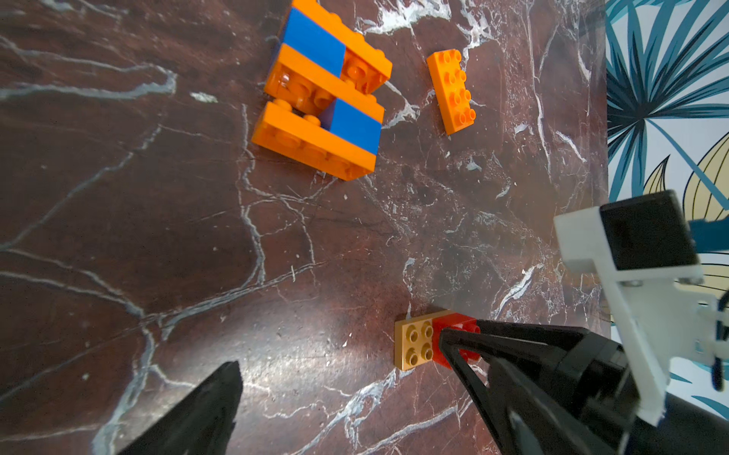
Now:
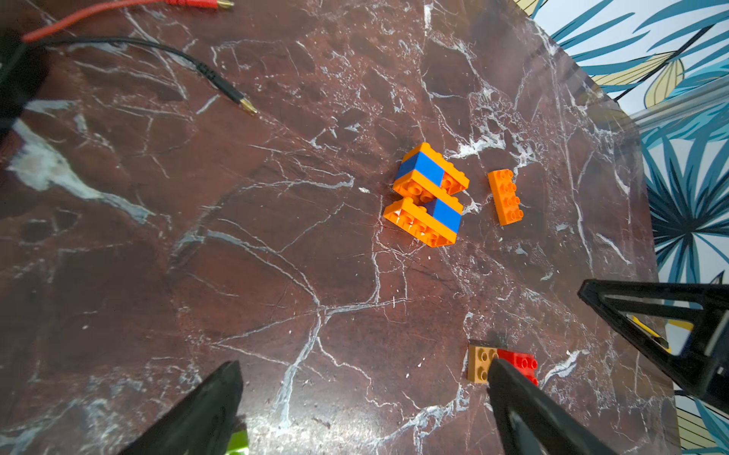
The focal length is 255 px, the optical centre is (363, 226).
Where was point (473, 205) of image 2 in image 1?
[407, 109]
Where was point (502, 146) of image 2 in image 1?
[447, 14]
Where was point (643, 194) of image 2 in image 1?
[602, 79]
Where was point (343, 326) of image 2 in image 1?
[203, 334]
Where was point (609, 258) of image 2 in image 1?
[567, 158]
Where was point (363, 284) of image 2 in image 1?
[231, 261]
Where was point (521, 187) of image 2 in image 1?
[473, 77]
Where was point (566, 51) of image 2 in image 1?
out of view
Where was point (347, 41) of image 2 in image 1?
out of view
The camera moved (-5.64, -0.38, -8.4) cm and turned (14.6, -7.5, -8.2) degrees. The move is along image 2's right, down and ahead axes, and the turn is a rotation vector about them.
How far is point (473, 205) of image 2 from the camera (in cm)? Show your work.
Same point in image 1: (407, 109)
Lens distortion: small
Corrected for the turn = (407, 109) rotated by (-14.6, 7.5, 8.2) degrees = (449, 187)
Parallax in x = 449 - 473 = -24 px
Pixels from centre = 449 - 363 = 86 px
Depth = (focal length * move right - pixels from centre * move ahead) / parallax = (255 * (-5.64) - 86 * (-8.4)) / (-24) = (-1438.2 - (-722.4)) / (-24) = -715.8 / (-24) = 29.8 cm
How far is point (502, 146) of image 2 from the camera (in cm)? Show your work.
Same point in image 1: (447, 14)
Lens distortion: small, but non-square pixels can throw off triangulation
Depth by eye: about 34.7 cm
